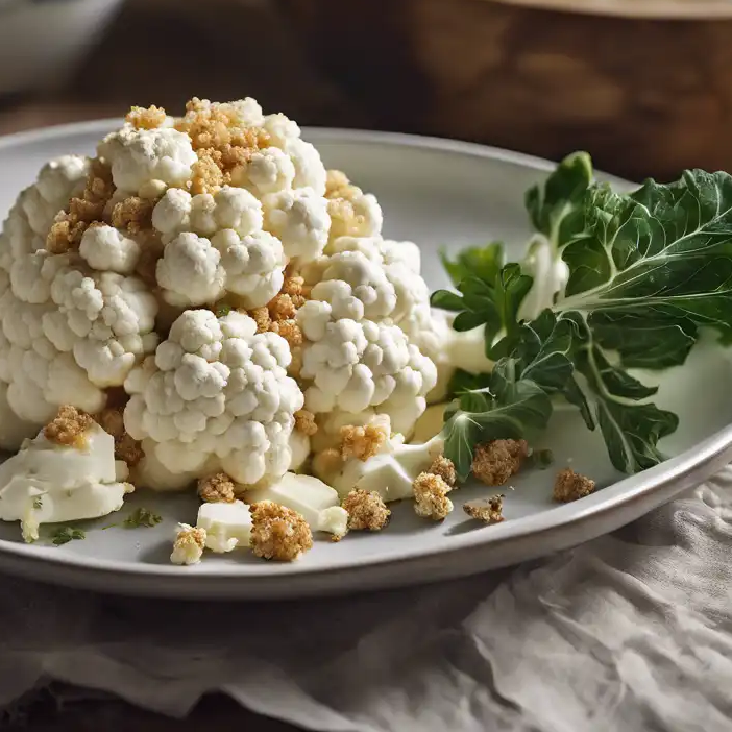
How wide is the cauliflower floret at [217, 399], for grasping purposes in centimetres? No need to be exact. Around 4 cm
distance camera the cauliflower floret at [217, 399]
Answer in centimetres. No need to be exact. Around 61 cm
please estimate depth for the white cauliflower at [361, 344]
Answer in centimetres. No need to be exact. Around 63 cm
